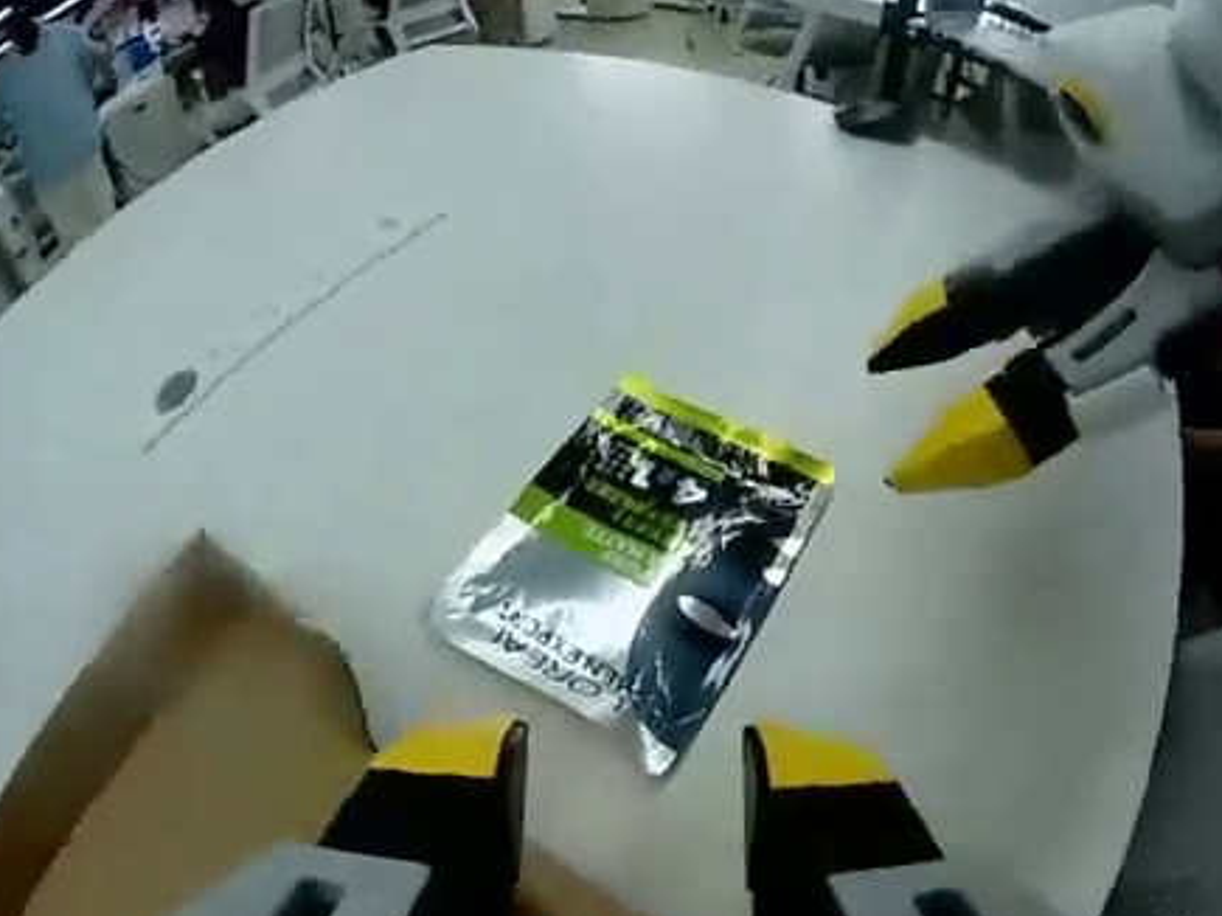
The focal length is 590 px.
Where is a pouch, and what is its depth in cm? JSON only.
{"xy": [639, 563], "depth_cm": 24.2}
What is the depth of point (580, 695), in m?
0.209
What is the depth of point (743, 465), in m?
0.273
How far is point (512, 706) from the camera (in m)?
0.208
